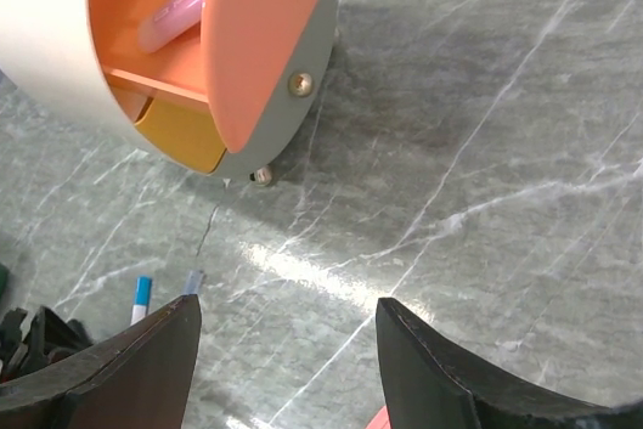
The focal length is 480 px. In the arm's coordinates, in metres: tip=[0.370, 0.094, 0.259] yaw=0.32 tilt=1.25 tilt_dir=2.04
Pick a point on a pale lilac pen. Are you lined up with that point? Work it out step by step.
Pale lilac pen: pixel (178, 16)
Going straight down, the gripper lands at: (434, 371)
Gap right in the image ≈ -0.100 m
Gap up in the image ≈ 0.198 m
Image right, in the arm's axes = (cos(yaw), sin(yaw)) = (cos(0.32), sin(0.32)) = (0.949, 0.315)
Image up, in the arm's axes = (-sin(yaw), cos(yaw)) = (-0.315, 0.949)
Move = gap right × image right + gap up × image up = -0.100 × (0.949, 0.315) + 0.198 × (-0.315, 0.949) = (-0.157, 0.156) m
New position = tip + move = (0.370, 0.094) + (-0.157, 0.156) = (0.213, 0.250) m
Length of the move = √((-0.157)² + 0.156²) = 0.221 m
Lined up (within 0.02 m)? 0.221 ≥ 0.02, so no
